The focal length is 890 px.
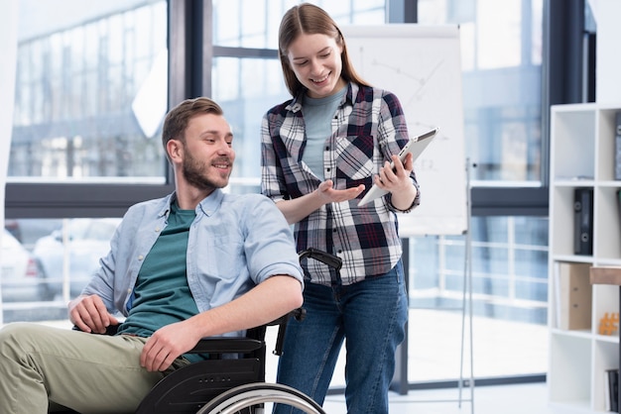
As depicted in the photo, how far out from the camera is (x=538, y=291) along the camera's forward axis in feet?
15.3

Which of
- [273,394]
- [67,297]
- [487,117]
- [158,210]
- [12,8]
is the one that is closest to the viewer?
[273,394]

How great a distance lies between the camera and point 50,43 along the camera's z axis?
365 cm

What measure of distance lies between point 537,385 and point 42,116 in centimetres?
271

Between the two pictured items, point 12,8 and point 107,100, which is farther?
point 107,100

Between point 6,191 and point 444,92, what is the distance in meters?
1.83

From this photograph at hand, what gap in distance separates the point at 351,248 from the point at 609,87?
237 cm

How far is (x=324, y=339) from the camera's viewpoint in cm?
217

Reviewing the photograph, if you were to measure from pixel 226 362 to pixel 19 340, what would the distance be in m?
0.41

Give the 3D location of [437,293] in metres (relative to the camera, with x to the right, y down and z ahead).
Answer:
(0.63, 0.43, 4.40)

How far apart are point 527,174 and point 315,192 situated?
2.76 m

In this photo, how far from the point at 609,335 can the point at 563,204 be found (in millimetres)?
620

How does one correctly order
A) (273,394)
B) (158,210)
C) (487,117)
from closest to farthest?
(273,394) → (158,210) → (487,117)

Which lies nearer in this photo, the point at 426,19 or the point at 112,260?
the point at 112,260

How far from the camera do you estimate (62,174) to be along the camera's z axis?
145 inches

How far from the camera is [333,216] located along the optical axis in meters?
2.18

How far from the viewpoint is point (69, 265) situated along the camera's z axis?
376cm

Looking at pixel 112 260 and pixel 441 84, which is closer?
pixel 112 260

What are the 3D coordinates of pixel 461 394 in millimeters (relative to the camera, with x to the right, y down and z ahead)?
(697, 866, 4078)

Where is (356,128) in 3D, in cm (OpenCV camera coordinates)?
(11, -19, 216)

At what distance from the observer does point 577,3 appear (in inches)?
178

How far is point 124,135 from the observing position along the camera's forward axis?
150 inches

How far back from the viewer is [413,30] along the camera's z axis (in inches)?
144
